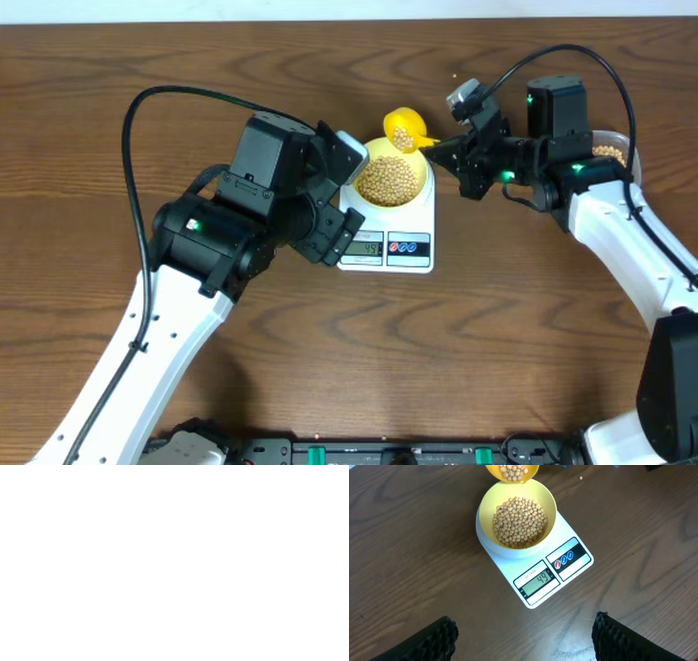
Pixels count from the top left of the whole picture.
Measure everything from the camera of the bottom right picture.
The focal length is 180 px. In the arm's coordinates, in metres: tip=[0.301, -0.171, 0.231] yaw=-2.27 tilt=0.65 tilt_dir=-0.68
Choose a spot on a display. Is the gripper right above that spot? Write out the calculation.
Display: at (537, 580)
Where the gripper would land: (526, 607)
Error right in the picture ≈ 0.020 m
Error up in the picture ≈ 0.047 m
Picture right, in the arm's axes = (cos(yaw), sin(yaw)) = (cos(-2.27), sin(-2.27)) = (-0.644, -0.765)
Picture up, in the arm's axes = (-sin(yaw), cos(yaw)) = (0.765, -0.644)
Move = error right × picture right + error up × picture up = 0.020 × (-0.644, -0.765) + 0.047 × (0.765, -0.644) = (0.023, -0.046) m
Target = tip + move = (0.301, -0.171) + (0.023, -0.046) = (0.324, -0.217) m
Length of the move = √(0.023² + (-0.046)²) = 0.051 m
Lined up (within 0.02 m)? 0.051 ≥ 0.02, so no
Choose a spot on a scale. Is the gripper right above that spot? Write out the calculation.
Scale: at (510, 565)
Where the gripper would land: (526, 607)
Error right in the picture ≈ -0.029 m
Error up in the picture ≈ 0.072 m
Picture right, in the arm's axes = (cos(yaw), sin(yaw)) = (cos(-2.27), sin(-2.27)) = (-0.644, -0.765)
Picture up, in the arm's axes = (-sin(yaw), cos(yaw)) = (0.765, -0.644)
Move = error right × picture right + error up × picture up = -0.029 × (-0.644, -0.765) + 0.072 × (0.765, -0.644) = (0.074, -0.024) m
Target = tip + move = (0.301, -0.171) + (0.074, -0.024) = (0.375, -0.195) m
Length of the move = √(0.074² + (-0.024)²) = 0.078 m
Lined up (within 0.02 m)? 0.078 ≥ 0.02, so no
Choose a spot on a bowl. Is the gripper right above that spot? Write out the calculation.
Bowl: at (548, 503)
Where the gripper would land: (526, 607)
Error right in the picture ≈ 0.036 m
Error up in the picture ≈ 0.166 m
Picture right, in the arm's axes = (cos(yaw), sin(yaw)) = (cos(-2.27), sin(-2.27)) = (-0.644, -0.765)
Picture up, in the arm's axes = (-sin(yaw), cos(yaw)) = (0.765, -0.644)
Move = error right × picture right + error up × picture up = 0.036 × (-0.644, -0.765) + 0.166 × (0.765, -0.644) = (0.104, -0.134) m
Target = tip + move = (0.301, -0.171) + (0.104, -0.134) = (0.405, -0.305) m
Length of the move = √(0.104² + (-0.134)²) = 0.170 m
Lined up (within 0.02 m)? 0.170 ≥ 0.02, so no
